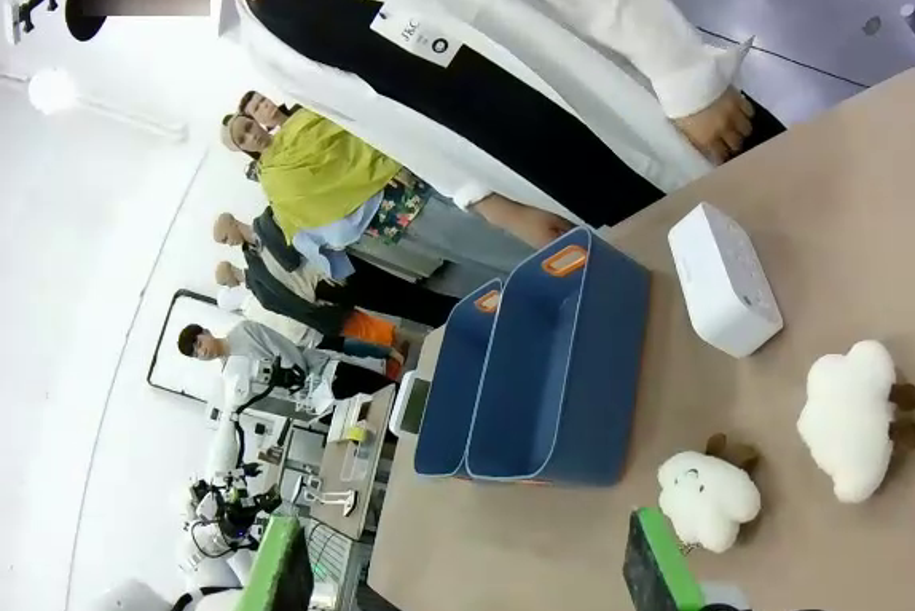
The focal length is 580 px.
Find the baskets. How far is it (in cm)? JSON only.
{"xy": [566, 386], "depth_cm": 54.6}
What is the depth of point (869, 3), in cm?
142.8
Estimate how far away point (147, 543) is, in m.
4.00
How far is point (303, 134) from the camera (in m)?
2.08
